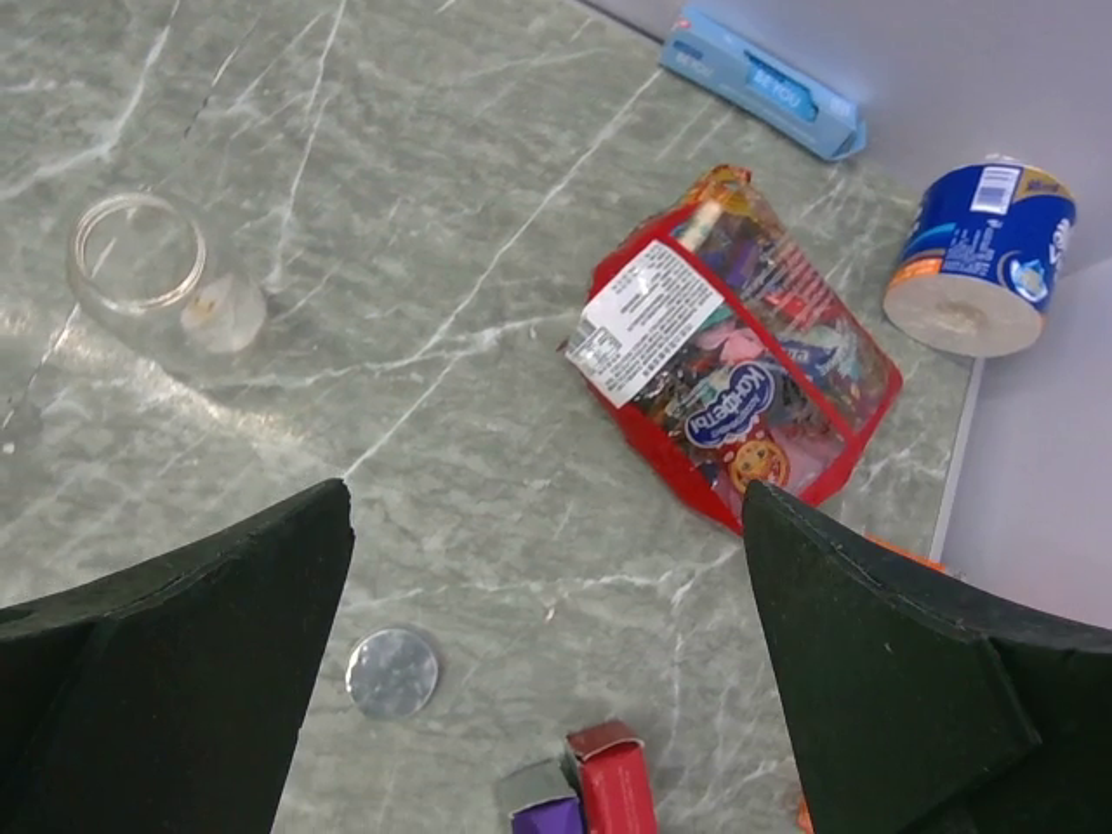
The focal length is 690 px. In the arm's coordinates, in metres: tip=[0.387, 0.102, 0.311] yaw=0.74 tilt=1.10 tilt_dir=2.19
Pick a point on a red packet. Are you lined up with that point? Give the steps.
Red packet: at (735, 372)
Going straight down, the gripper lands at: (456, 537)
Offset right in the picture ≈ 0.167 m
Offset up in the picture ≈ 0.102 m
Picture right, in the arm's axes = (cos(yaw), sin(yaw)) = (cos(0.74), sin(0.74)) = (0.738, 0.674)
Picture up, in the arm's axes = (-sin(yaw), cos(yaw)) = (-0.674, 0.738)
Move = offset right × picture right + offset up × picture up = 0.167 × (0.738, 0.674) + 0.102 × (-0.674, 0.738) = (0.054, 0.188) m
Target = tip + move = (0.387, 0.102) + (0.054, 0.188) = (0.441, 0.290) m
Distance to move = √(0.054² + 0.188²) = 0.196 m
Lined up (within 0.02 m)? 0.196 ≥ 0.02, so no
